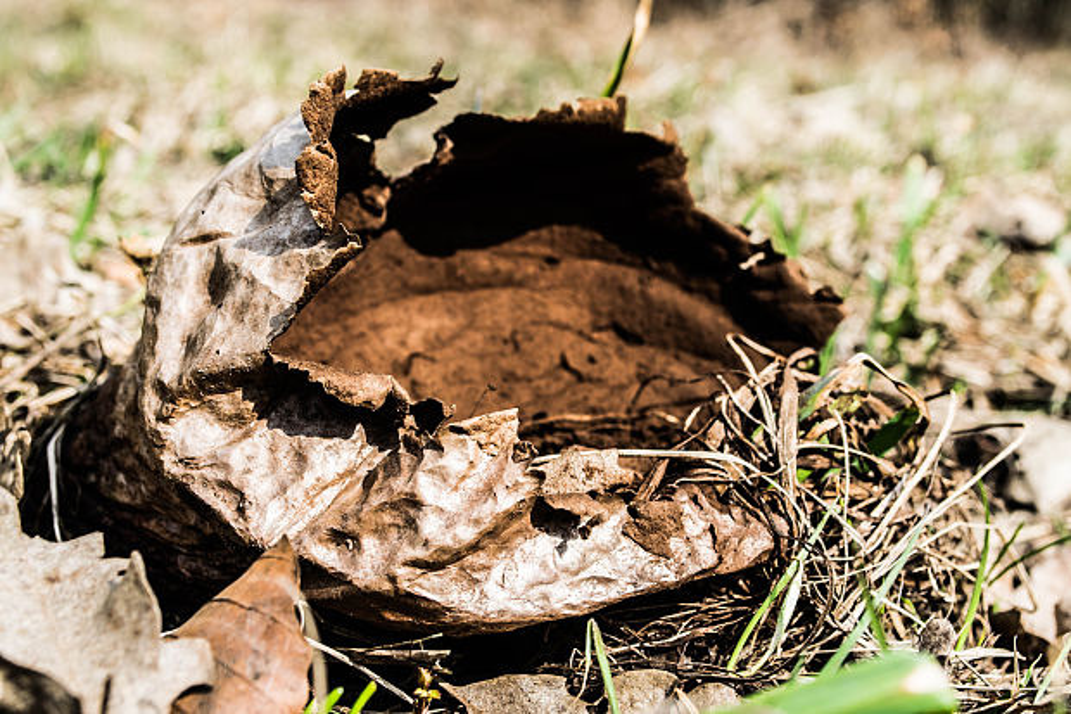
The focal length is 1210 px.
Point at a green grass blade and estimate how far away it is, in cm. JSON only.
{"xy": [978, 574], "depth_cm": 21.1}
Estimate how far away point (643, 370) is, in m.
0.246
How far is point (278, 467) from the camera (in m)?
0.181
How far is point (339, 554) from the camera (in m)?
0.177
